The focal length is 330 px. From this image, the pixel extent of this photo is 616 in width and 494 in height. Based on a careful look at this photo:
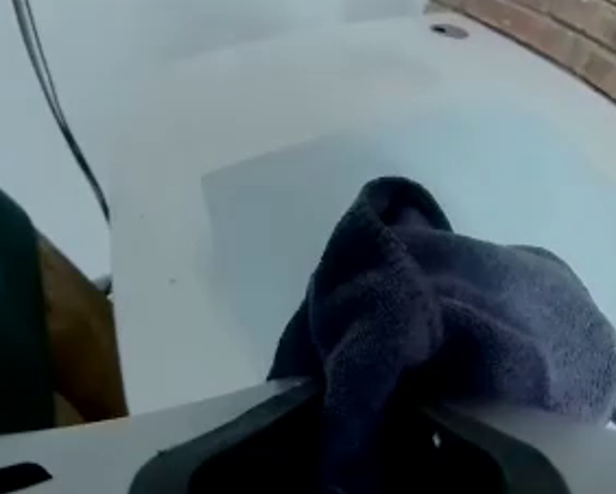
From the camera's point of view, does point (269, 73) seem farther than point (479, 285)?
Yes

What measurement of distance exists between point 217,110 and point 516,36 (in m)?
0.493

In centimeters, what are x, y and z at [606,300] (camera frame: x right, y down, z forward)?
(21.1, 4.3, 18.1)

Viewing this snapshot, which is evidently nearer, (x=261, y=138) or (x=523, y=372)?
(x=523, y=372)

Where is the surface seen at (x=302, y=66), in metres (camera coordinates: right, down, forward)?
(-0.011, -0.229, 0.387)

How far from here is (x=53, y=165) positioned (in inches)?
25.22

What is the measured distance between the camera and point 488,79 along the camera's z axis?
1.157ft

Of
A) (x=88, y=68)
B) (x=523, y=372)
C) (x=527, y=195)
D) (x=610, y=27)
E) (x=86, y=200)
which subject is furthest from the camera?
(x=86, y=200)

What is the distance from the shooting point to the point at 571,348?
89 millimetres

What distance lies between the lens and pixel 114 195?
0.276 meters

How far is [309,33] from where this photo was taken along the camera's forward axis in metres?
0.456

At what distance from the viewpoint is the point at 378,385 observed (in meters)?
0.087

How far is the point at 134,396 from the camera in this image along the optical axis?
181 millimetres

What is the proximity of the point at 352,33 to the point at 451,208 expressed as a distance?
1.212 ft

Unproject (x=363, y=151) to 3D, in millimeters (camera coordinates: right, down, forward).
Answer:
(49, -85, 283)

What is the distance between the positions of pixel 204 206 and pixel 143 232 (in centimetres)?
5.2

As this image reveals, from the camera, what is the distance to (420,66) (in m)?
0.374

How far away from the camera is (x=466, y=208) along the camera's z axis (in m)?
0.237

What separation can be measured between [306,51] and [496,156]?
0.983 feet

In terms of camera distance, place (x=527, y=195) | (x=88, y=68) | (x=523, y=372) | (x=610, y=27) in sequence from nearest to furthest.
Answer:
(x=523, y=372), (x=527, y=195), (x=610, y=27), (x=88, y=68)

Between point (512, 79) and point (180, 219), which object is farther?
point (512, 79)

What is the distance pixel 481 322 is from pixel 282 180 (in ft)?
0.687

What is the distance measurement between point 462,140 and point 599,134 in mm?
192
